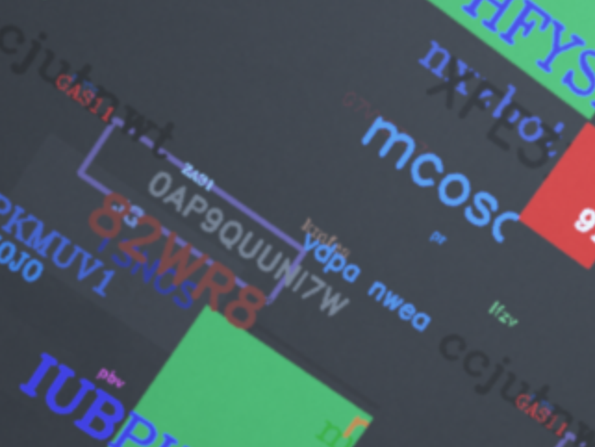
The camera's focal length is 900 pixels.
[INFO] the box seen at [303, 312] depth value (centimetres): 20.2
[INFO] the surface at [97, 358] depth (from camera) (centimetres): 20.2
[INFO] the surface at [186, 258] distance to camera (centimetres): 20.1
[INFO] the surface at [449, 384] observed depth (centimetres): 20.4
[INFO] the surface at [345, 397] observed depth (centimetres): 20.3
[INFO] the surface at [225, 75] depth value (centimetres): 19.8
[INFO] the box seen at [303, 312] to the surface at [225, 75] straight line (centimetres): 5.5
